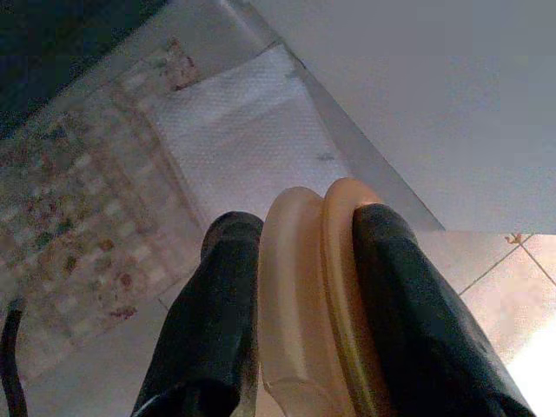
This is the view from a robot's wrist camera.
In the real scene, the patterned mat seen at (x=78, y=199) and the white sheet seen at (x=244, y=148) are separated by thirty-three centimetres, point to point.
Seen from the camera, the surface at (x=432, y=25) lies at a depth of thirty-two centimetres.
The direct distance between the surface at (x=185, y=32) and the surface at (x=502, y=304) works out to seventy-eight centimetres.
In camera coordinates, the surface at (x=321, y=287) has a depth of seven centimetres.
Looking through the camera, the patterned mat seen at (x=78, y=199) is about sixty-six centimetres away.
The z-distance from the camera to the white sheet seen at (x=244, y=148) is sixty-five centimetres.
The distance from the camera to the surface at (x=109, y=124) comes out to sixty-six centimetres.
